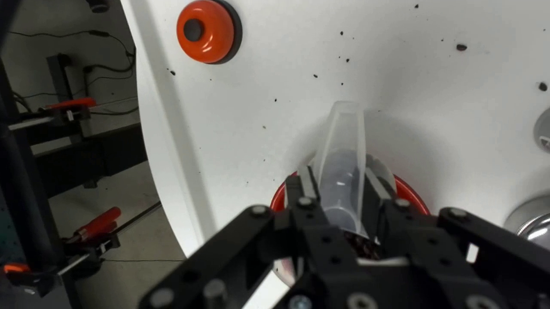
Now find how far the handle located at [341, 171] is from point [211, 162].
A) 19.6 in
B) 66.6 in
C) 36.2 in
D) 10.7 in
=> D
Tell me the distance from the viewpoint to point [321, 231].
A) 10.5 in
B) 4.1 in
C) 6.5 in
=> B
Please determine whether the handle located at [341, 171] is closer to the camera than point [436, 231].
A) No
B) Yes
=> A
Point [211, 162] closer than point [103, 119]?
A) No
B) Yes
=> B
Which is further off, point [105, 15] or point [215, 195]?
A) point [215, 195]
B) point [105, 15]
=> B
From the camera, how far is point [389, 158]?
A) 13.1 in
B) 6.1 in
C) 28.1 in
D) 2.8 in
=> A
